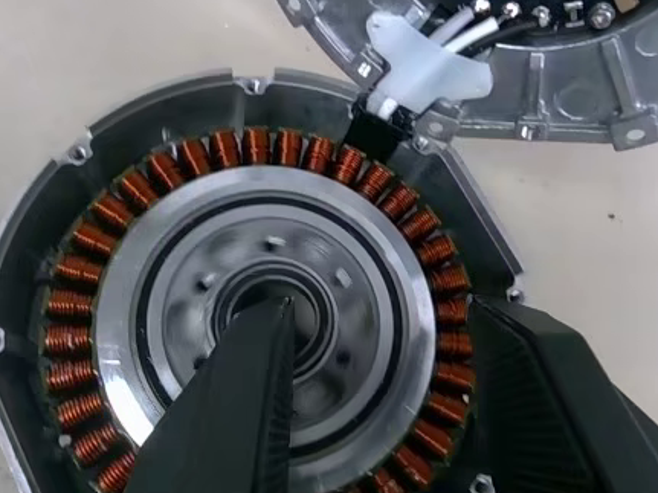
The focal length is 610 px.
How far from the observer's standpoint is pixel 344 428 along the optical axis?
0.10 metres

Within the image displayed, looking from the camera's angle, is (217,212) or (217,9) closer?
(217,212)

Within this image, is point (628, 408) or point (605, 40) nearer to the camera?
point (628, 408)

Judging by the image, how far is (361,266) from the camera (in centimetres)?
10.8

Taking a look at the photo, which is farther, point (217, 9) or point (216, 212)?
point (217, 9)

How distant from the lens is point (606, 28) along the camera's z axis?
9.6 centimetres

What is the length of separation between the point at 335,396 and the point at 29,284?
0.175ft

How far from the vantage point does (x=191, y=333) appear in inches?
3.87

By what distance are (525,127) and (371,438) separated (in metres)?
0.06

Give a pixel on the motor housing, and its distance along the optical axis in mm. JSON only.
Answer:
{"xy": [133, 278], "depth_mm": 99}

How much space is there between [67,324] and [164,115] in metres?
0.04

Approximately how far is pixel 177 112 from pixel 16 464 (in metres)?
0.06

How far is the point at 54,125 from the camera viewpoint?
129mm

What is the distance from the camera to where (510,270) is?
0.363 ft

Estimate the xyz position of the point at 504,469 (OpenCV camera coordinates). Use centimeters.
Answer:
(2.4, 3.0, 8.1)

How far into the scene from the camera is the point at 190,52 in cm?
14.1

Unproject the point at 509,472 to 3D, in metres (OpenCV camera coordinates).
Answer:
(0.024, 0.030, 0.079)

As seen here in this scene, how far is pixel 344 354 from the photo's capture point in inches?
4.06
